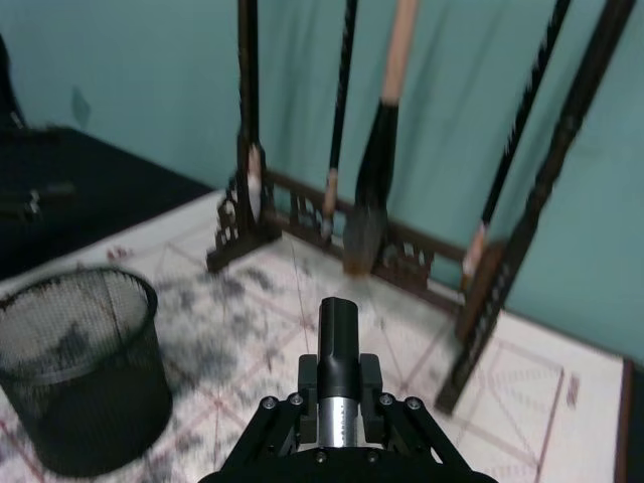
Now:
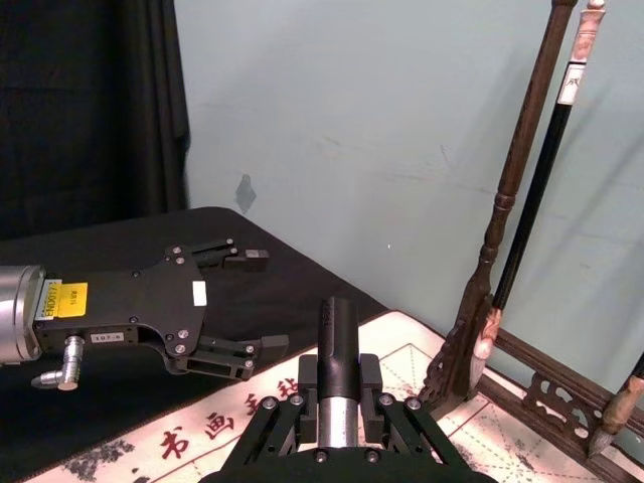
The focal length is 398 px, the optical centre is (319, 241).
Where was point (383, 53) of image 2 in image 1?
out of view
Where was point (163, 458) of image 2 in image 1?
out of view
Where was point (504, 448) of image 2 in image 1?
[294, 266]
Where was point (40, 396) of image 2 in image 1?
out of view
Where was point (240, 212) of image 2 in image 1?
[79, 128]
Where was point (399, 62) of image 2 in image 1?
out of view
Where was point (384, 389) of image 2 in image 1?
[203, 244]
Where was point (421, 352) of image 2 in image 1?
hidden
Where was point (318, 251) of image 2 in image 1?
[156, 151]
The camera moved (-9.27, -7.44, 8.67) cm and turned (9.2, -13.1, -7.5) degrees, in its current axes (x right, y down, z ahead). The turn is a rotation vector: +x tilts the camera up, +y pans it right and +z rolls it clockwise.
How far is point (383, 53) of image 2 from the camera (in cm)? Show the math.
Same point in image 1: out of view, so can't triangulate
Depth ≈ 44.2 cm
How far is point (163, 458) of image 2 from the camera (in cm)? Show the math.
Same point in image 1: out of view, so can't triangulate
Depth ≈ 29.3 cm
